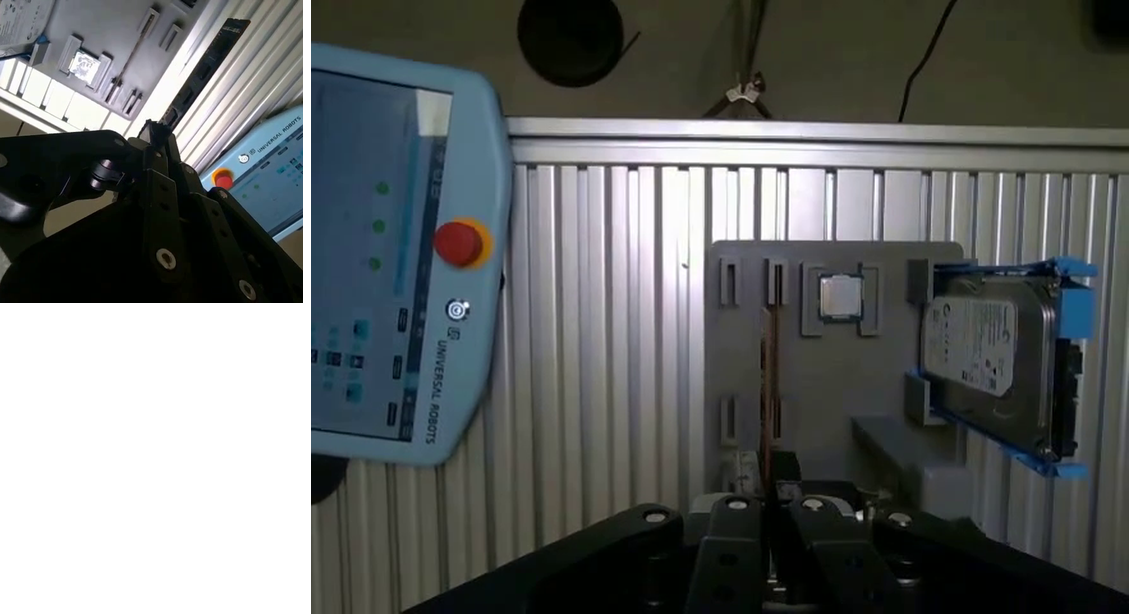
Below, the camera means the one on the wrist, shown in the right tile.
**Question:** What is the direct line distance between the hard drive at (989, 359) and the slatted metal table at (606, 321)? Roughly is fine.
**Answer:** ~28 cm

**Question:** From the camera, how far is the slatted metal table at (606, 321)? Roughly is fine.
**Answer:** 41 cm or so.

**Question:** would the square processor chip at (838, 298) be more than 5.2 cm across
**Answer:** no

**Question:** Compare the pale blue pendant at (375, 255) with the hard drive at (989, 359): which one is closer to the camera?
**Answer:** The hard drive, by the look of it.

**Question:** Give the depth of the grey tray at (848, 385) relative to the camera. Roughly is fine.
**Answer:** 41 cm.

